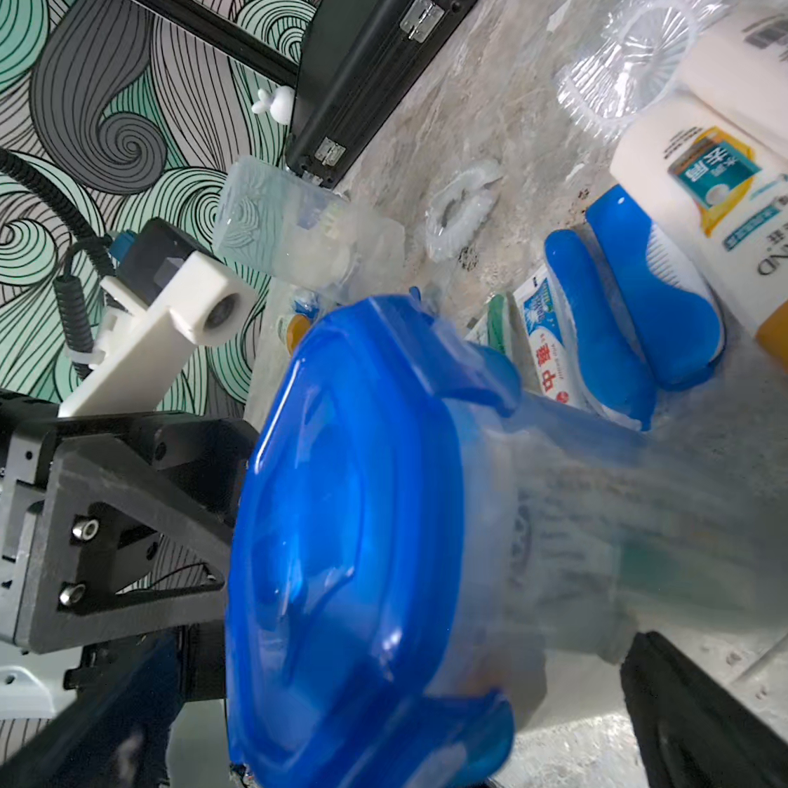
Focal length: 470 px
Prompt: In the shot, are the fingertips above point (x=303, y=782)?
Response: Yes

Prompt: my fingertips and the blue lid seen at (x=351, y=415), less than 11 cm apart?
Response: Yes

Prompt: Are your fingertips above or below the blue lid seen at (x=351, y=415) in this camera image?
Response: Below

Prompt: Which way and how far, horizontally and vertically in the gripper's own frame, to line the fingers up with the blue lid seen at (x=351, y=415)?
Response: 0.7 cm left and 5.0 cm up

